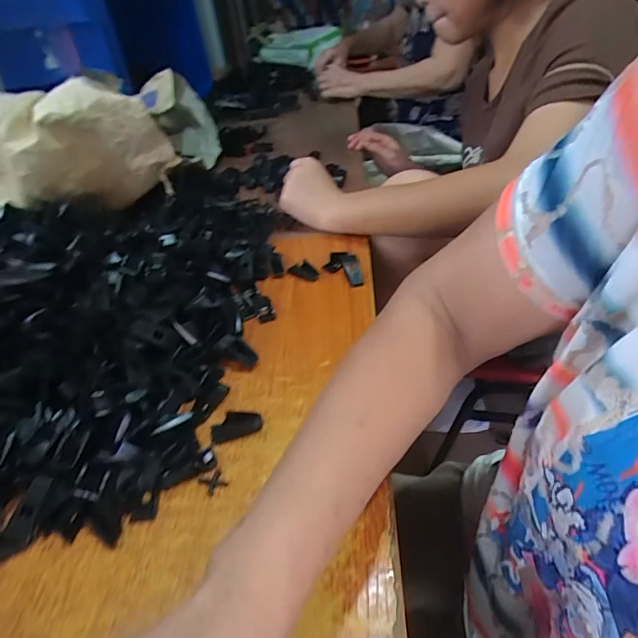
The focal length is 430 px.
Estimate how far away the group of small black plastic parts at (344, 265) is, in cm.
50.7
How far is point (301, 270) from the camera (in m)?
0.509
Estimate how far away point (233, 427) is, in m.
0.344
